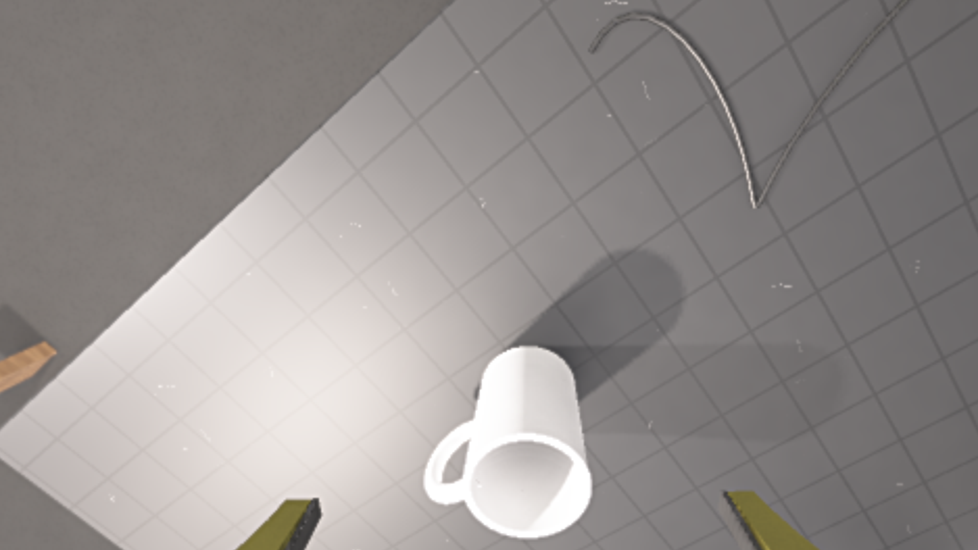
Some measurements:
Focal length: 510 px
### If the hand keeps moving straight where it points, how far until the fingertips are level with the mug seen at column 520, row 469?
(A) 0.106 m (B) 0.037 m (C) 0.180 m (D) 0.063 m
C

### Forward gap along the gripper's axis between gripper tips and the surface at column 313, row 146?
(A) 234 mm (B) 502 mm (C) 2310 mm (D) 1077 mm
A

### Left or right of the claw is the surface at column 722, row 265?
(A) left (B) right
B

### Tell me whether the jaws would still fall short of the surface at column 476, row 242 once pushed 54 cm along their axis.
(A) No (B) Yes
A

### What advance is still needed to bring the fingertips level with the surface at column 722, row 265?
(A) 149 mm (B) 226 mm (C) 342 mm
B

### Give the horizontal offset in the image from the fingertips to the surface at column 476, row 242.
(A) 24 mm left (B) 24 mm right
A

